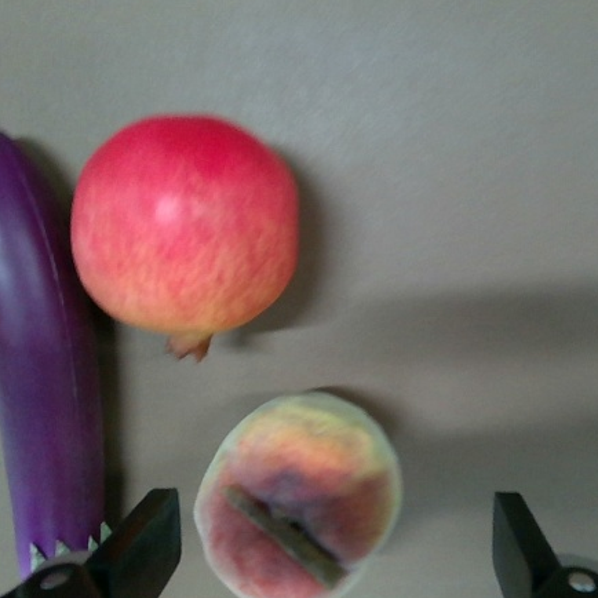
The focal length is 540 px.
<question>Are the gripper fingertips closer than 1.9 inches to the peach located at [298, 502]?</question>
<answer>yes</answer>
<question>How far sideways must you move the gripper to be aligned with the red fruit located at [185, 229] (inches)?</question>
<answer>left 1.8 inches</answer>
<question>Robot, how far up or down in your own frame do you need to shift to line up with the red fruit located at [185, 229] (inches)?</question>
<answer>up 3.3 inches</answer>
